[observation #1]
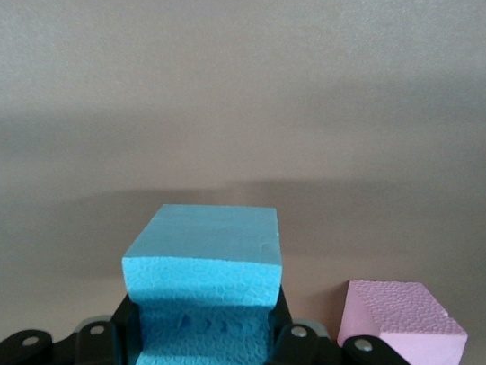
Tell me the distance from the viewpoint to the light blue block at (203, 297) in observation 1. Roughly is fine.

about 13 centimetres

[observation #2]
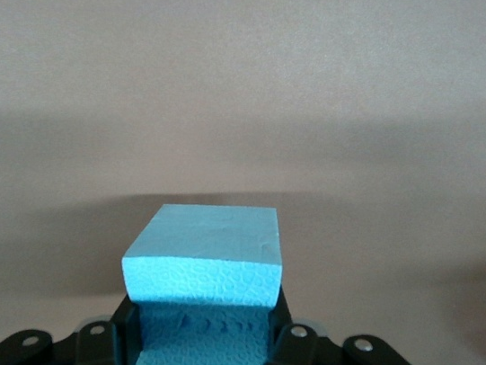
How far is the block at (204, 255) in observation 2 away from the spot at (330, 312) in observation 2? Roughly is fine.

about 19 centimetres

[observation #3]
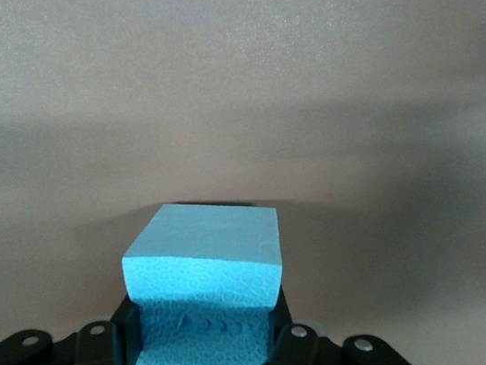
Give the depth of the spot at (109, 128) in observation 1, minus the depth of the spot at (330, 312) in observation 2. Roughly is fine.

-4 centimetres

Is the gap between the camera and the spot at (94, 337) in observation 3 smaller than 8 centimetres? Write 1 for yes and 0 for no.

0

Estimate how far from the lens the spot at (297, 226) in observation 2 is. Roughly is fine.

about 26 centimetres

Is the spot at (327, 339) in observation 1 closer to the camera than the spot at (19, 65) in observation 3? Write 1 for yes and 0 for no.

1

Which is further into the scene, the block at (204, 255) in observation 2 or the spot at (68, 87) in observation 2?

the spot at (68, 87) in observation 2

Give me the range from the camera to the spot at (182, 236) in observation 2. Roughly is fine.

about 15 centimetres

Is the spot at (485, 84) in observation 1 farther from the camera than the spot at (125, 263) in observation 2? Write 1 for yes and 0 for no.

1

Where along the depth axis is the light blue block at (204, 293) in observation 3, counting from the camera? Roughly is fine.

about 13 centimetres

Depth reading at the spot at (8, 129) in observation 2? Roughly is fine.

about 20 centimetres

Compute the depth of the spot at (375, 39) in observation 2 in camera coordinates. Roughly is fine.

about 23 centimetres

